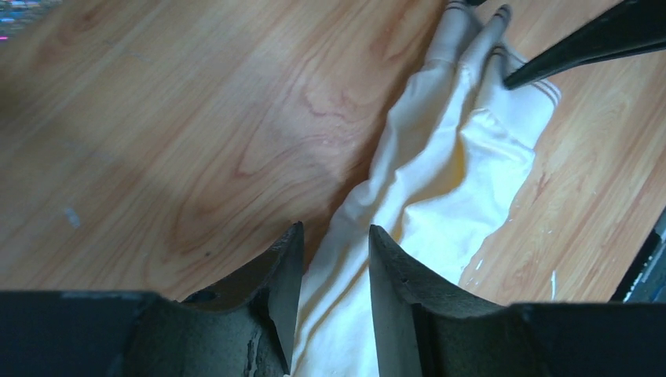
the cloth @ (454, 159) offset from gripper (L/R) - 55 mm to the right
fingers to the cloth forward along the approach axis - 31 mm
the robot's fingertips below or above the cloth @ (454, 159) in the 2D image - below
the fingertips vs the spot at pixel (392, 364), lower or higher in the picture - higher
